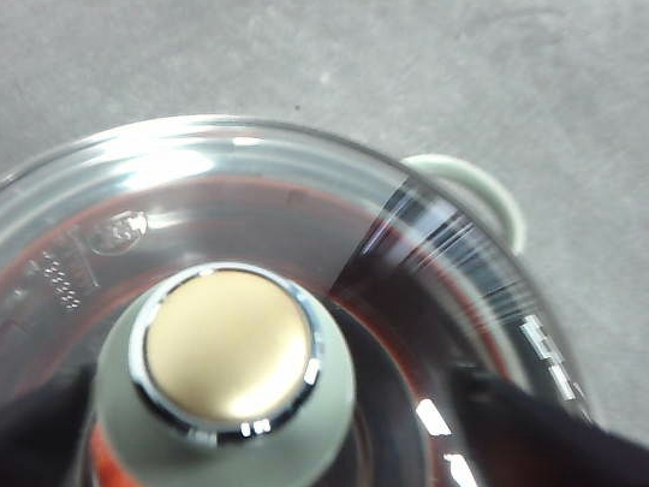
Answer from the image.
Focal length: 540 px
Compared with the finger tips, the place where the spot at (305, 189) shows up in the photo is higher.
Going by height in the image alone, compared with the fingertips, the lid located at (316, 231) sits higher.
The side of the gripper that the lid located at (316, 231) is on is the right.
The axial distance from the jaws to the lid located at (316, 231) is 12 cm.
